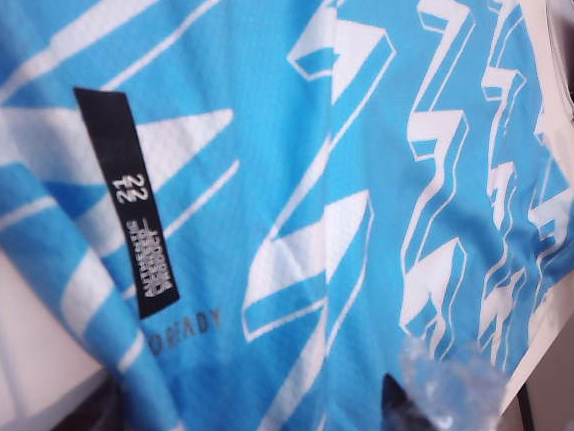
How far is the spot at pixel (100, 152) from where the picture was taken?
9.1 centimeters
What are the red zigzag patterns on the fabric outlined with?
The zigzags are white, not red, with white outlines.
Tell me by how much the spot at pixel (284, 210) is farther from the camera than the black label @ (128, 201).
3.0 centimeters
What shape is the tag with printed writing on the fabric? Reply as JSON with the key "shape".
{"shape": "rectangle"}
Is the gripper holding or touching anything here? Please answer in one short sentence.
No gripper fingers can be clearly made out, so I can't tell whether it is touching the fabric.
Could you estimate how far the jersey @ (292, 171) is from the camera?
12.7 centimeters
